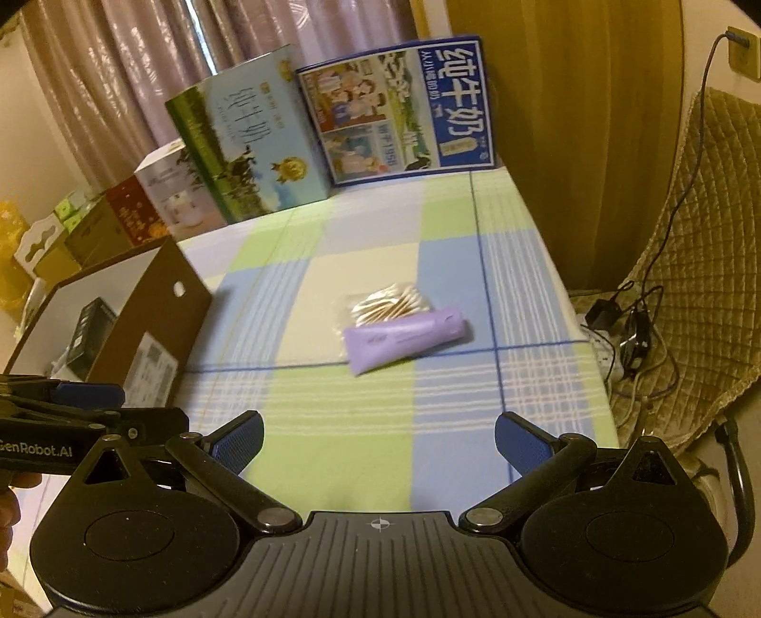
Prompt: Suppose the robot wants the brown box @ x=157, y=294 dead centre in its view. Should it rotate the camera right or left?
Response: Left.

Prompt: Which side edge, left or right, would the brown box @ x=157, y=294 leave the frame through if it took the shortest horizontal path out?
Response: Left.

